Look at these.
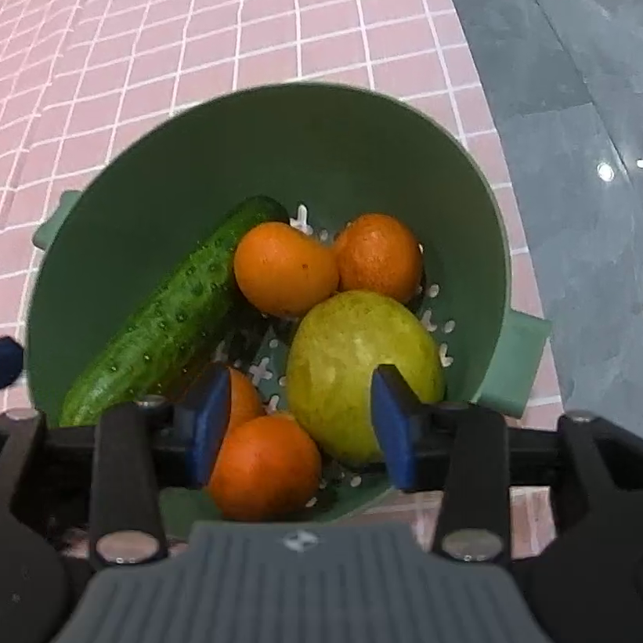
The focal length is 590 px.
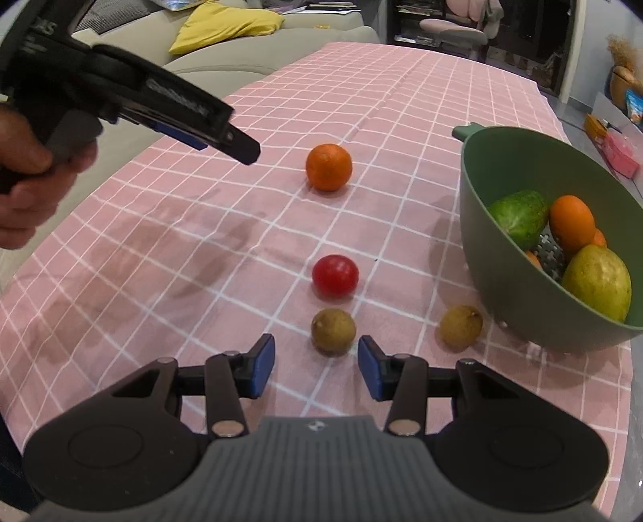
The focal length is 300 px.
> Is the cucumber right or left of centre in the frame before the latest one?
left
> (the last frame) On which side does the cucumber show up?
right
